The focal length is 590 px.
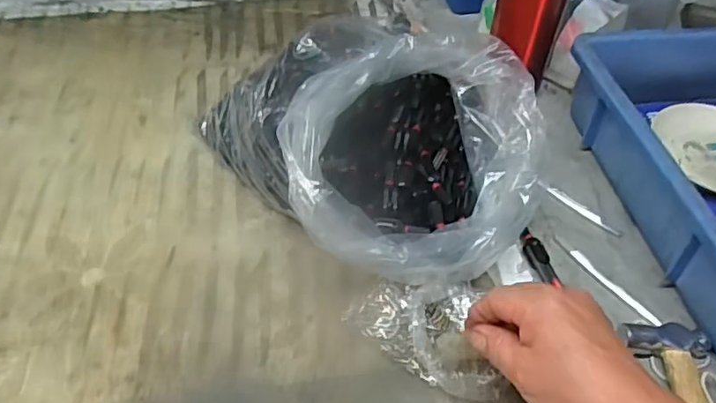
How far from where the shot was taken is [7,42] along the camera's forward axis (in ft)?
1.918

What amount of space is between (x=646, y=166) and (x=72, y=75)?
50.5cm

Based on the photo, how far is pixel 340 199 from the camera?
1.206ft

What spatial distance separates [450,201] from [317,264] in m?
0.107

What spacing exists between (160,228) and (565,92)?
404mm

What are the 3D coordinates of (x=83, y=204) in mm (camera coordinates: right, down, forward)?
(-210, 2, 460)

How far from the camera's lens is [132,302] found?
406 millimetres

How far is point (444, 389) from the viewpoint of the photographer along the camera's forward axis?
14.36 inches

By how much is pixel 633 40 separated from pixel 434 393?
0.386m

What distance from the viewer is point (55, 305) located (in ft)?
1.307

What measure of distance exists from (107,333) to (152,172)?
0.145 metres

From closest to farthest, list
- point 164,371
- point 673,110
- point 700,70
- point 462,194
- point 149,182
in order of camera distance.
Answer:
point 164,371, point 462,194, point 149,182, point 673,110, point 700,70

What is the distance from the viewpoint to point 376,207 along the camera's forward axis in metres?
0.426

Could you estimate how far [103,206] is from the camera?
1.504ft

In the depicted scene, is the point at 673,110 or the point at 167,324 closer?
the point at 167,324

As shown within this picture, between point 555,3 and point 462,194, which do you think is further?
point 555,3

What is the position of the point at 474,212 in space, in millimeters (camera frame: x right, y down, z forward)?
(86, 8, 427)

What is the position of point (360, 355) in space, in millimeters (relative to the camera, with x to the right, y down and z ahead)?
(2, 100, 381)

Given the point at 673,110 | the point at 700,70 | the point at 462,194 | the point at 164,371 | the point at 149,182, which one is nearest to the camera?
the point at 164,371

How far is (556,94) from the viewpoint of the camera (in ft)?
1.926

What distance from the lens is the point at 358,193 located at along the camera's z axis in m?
0.424

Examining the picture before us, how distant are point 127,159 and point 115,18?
0.684 feet

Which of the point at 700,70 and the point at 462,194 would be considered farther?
the point at 700,70
